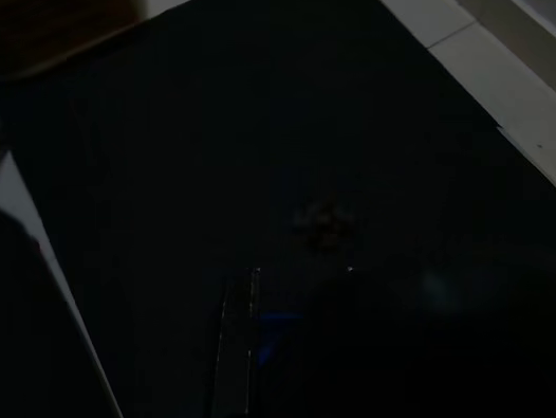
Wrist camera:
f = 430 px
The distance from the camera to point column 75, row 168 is 88.0 centimetres.
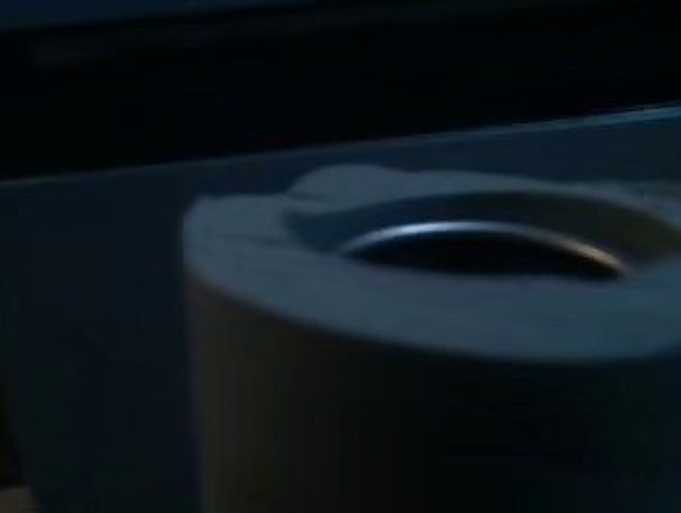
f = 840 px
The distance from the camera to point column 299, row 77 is 28.9 centimetres.
